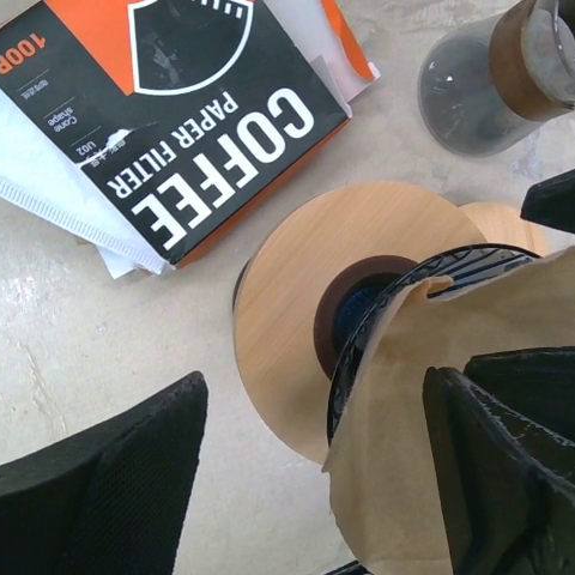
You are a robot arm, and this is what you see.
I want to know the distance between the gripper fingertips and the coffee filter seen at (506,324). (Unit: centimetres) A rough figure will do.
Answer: 5
